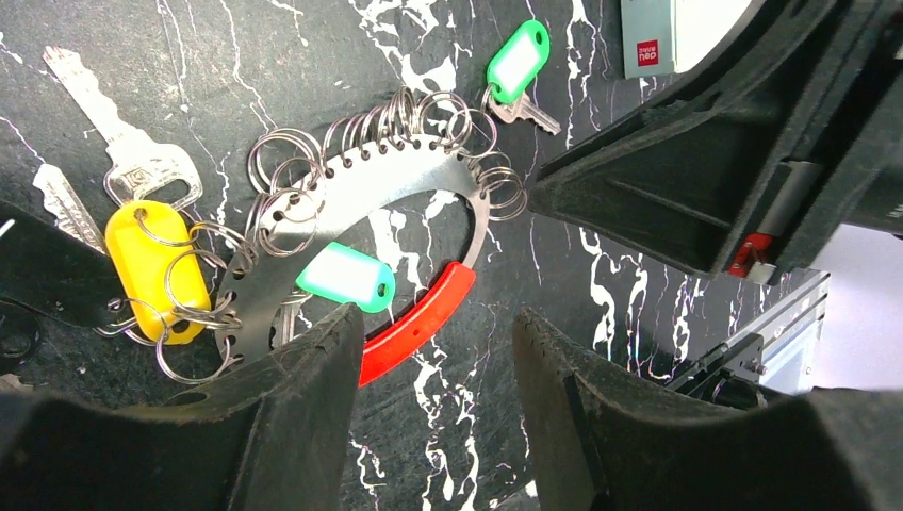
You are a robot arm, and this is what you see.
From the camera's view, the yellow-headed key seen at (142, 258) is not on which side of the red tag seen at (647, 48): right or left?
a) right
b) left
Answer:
a
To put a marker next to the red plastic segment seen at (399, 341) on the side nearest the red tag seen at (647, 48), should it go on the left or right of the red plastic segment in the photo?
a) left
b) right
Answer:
b
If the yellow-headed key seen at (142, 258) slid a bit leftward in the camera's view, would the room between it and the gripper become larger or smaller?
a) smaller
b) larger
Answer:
b
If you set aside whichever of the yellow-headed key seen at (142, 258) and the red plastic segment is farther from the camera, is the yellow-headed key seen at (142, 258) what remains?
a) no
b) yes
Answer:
b
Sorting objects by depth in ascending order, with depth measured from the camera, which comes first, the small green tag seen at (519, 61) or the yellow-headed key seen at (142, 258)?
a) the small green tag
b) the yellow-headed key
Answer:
b
